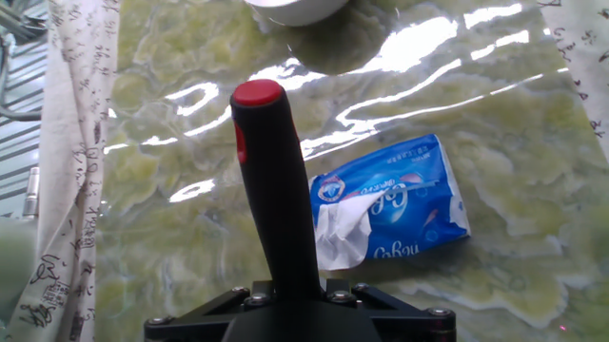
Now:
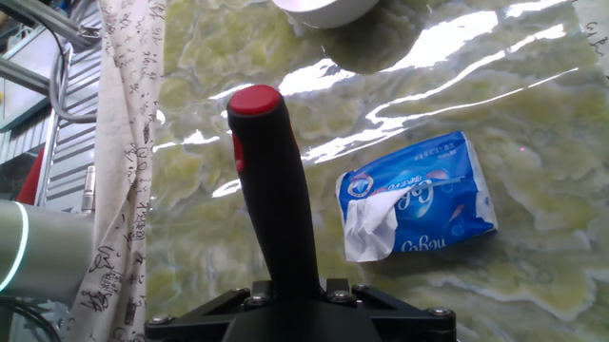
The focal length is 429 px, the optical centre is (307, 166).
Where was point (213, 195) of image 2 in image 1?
[171, 199]
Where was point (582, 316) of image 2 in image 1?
[555, 323]
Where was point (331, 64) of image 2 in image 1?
[298, 63]
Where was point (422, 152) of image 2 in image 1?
[395, 155]
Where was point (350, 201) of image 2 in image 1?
[321, 206]
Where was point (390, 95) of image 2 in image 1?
[360, 96]
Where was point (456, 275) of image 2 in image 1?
[428, 283]
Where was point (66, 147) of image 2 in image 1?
[6, 147]
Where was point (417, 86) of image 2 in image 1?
[387, 88]
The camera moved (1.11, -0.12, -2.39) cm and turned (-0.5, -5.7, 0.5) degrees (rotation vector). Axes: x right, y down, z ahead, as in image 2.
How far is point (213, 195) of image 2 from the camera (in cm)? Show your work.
Same point in image 1: (171, 199)
Lens distortion: small
Without the rotation = (171, 199) rotated by (0.5, 5.7, -0.5) degrees = (217, 195)
Shift in x = 217 - 213 = 4 px, too small to triangulate
Estimated depth ≈ 61.9 cm
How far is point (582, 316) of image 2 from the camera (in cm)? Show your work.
Same point in image 1: (555, 323)
Lens distortion: small
Without the rotation = (555, 323) rotated by (0.5, 5.7, -0.5) degrees = (616, 327)
Shift in x = 616 - 582 = 34 px
Pixels from centre = 616 - 307 = 309 px
Depth = (focal length × move right - pixels from centre × move ahead) / shift = (429 × 1.11 - 309 × (-2.39)) / 34 = (476.19 - (-738.51)) / 34 = 1214.7 / 34 = 35.7 cm
